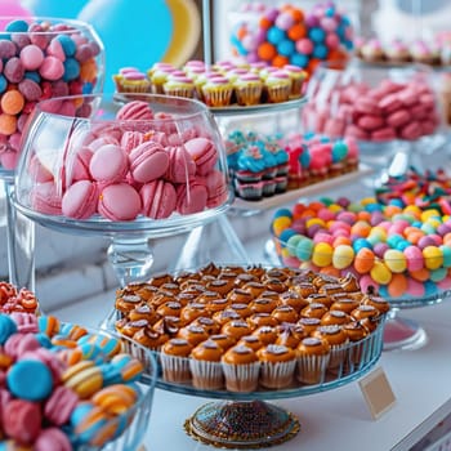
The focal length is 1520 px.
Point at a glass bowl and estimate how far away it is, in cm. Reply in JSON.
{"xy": [123, 164], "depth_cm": 169.6}
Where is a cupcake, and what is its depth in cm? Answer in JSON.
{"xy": [206, 366], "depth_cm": 153.7}
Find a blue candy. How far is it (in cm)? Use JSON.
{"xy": [30, 380], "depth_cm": 135.9}
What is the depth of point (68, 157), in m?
1.705
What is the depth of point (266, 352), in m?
1.545
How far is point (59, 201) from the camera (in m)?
1.708
